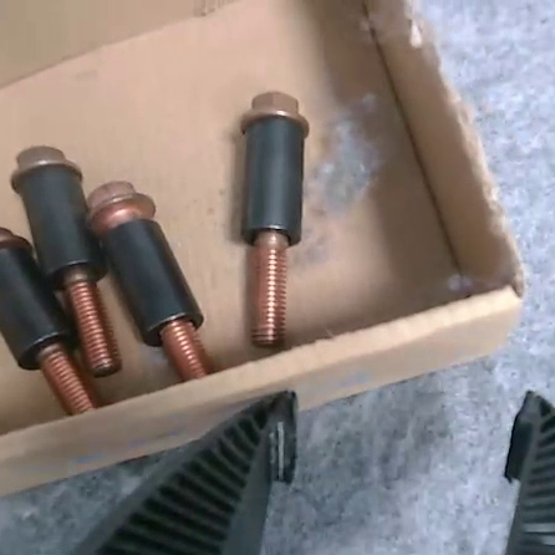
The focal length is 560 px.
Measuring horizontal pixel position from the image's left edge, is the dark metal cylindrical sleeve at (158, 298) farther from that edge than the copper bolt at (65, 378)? yes
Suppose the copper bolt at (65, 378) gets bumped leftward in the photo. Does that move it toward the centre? no
